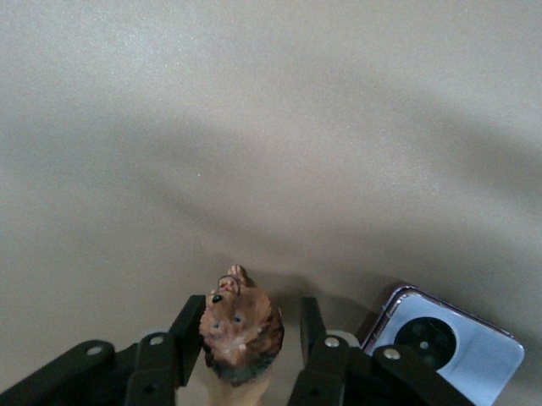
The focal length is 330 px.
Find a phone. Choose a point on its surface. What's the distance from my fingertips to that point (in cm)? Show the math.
Where the fingertips would meet: at (253, 330), depth ≈ 16.4 cm
Phone: at (472, 354), depth ≈ 16.8 cm
Forward = object depth − fingertip depth = 16.8 − 16.4 = 0.4 cm
Right of the fingertips ≈ 11.3 cm
Down from the fingertips ≈ 1.4 cm
Total distance = √(forward² + right² + down²) = √(0.4² + 11.3² + 1.4²) = 11.4 cm
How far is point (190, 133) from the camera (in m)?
0.169
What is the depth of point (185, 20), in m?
0.161
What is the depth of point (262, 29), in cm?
16.0
